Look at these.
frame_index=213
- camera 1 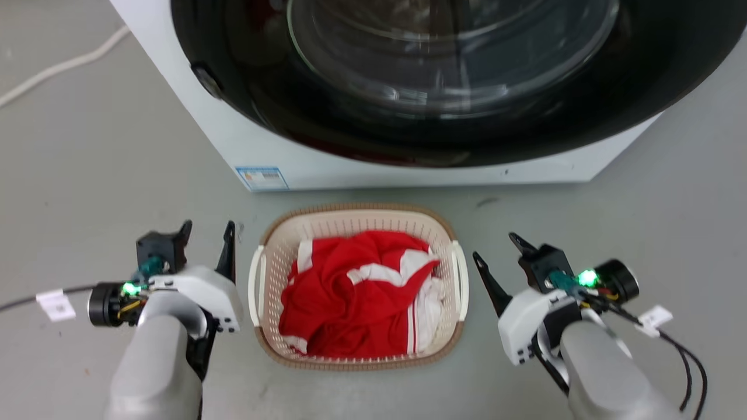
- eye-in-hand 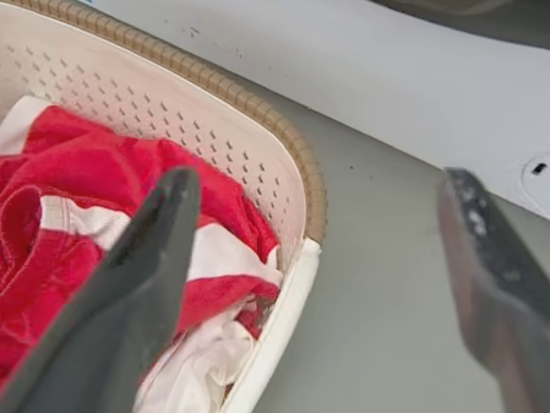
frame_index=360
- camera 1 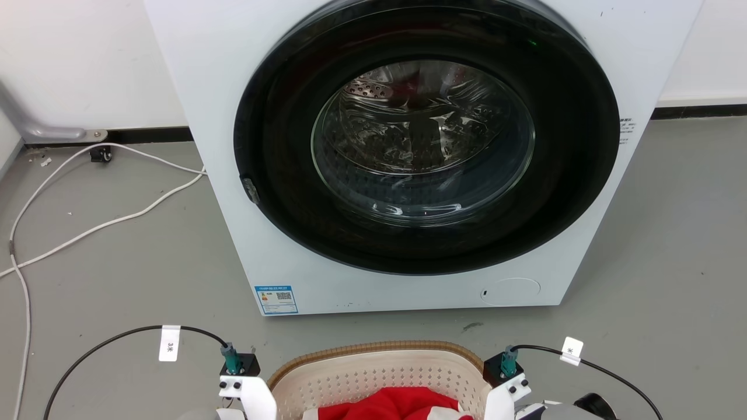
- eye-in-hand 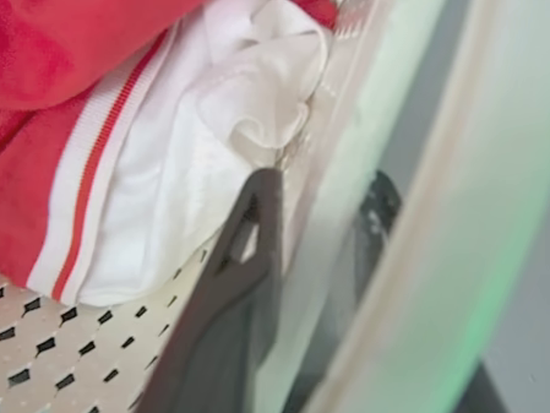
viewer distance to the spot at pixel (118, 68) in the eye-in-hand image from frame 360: 17.6 centimeters.
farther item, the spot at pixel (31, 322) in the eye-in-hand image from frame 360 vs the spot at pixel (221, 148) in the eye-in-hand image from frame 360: The spot at pixel (31, 322) in the eye-in-hand image from frame 360.
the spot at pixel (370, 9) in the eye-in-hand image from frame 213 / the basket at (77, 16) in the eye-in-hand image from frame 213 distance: 17.5 centimeters.
